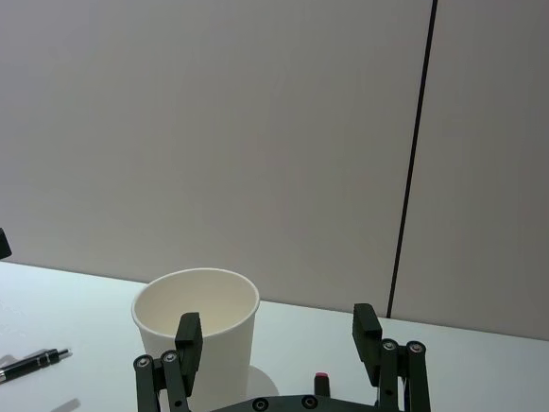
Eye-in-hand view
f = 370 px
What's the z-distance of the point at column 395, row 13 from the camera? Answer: I'd estimate 13.0 in.
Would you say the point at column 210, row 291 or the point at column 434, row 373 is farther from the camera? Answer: The point at column 434, row 373 sits farther back.
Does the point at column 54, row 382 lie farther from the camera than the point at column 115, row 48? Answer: No
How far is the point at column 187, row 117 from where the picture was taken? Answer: About 16.0 in from the camera.
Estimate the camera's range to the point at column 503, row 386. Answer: Estimated at 13.5 in.
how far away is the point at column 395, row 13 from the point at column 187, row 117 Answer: 8.9 in or so.
